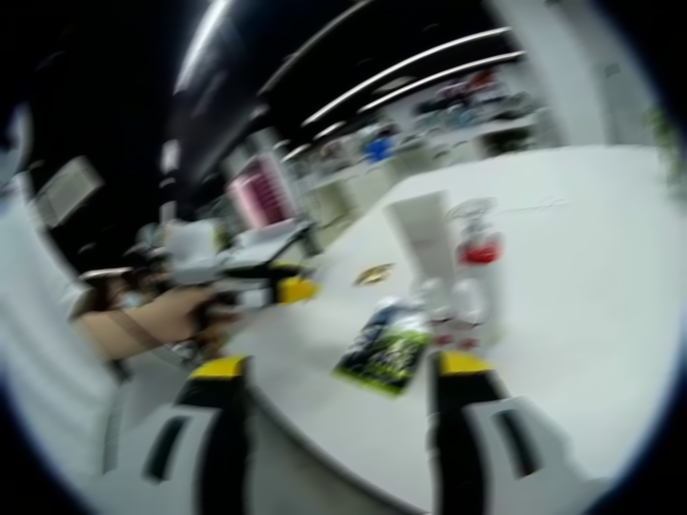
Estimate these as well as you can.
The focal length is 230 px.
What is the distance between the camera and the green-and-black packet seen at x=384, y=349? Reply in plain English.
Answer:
About 30.2 centimeters.
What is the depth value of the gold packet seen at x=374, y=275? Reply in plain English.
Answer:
Close to 49.9 centimeters.
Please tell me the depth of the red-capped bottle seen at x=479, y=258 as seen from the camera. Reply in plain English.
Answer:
Around 17.8 centimeters.
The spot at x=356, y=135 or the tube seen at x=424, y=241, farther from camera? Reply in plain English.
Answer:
It's the spot at x=356, y=135.
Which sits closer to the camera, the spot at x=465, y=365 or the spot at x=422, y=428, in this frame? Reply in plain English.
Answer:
I'd say the spot at x=465, y=365.
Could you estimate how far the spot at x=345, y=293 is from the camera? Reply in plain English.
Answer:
Maybe 49.3 centimeters.
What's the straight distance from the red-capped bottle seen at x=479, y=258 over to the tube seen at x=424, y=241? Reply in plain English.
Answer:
About 5.8 centimeters, straight-line.
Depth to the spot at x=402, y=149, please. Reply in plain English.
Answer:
190.2 centimeters or so.
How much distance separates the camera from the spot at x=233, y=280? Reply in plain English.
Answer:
Approximately 25.8 centimeters.
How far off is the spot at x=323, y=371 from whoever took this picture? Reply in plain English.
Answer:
It's about 32.2 centimeters away.
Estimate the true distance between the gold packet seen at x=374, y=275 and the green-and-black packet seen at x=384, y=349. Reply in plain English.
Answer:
Roughly 21.8 centimeters in a straight line.
